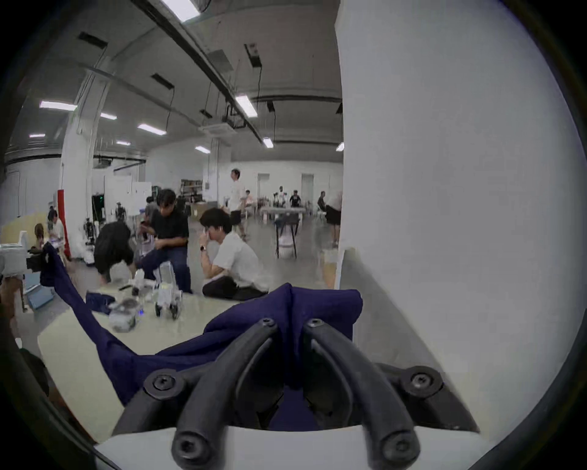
Question: The spot at [345, 240] and the spot at [363, 134]: which of them is farther from the lens?
Answer: the spot at [345, 240]

Question: Of the spot at [425, 238] and the spot at [176, 301], which is a longer way from the camera?
Answer: the spot at [176, 301]

Question: When you look at this picture and think about how far things are from the camera, which would you say is nearer, the spot at [348, 270] or the spot at [224, 131]?
Answer: the spot at [348, 270]

Question: Estimate depth: the spot at [289, 133]. Round it.
Answer: 7.87 m

Question: What's the distance between the spot at [363, 134] and the spot at [348, 270]? Round it.
Answer: 0.74 m

